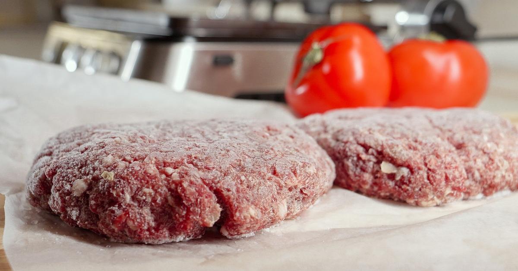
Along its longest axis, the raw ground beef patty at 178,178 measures 0.127 m.
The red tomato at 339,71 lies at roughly 0.433 m from the camera.
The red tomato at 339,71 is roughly 0.068 m across.
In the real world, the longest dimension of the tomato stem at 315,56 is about 0.047 m.
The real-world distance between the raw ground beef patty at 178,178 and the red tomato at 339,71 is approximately 0.184 m.
